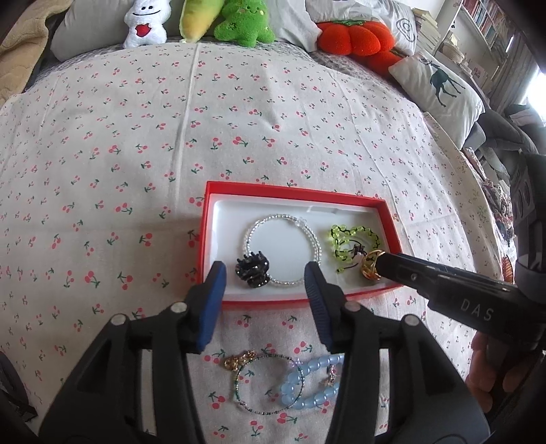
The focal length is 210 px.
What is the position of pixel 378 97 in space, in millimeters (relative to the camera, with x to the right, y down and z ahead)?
(274, -282, 390)

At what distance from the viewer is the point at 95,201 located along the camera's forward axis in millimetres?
164

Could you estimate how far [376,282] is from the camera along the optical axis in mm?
161

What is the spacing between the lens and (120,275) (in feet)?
0.468

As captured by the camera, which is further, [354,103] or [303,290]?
[354,103]

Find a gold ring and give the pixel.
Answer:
[370,268]

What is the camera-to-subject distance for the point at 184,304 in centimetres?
7.6

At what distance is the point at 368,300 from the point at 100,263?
26.5 cm

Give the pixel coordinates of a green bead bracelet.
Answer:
(341,235)

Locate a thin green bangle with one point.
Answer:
(269, 384)

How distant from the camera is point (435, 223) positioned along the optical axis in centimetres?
28.0

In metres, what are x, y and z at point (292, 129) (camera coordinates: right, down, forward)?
(0.041, -0.122, 0.281)

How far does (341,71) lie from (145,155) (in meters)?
0.590

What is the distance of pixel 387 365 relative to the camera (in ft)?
0.501

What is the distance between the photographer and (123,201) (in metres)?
0.173

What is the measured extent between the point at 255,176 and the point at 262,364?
0.187m

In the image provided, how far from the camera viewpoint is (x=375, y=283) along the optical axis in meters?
0.160

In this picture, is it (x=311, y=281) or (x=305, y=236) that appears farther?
(x=305, y=236)

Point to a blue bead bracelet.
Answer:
[307, 382]

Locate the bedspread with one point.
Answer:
(170,136)

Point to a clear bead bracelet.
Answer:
(250, 233)

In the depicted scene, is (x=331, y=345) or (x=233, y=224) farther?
(x=233, y=224)

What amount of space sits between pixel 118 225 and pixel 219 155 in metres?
0.132
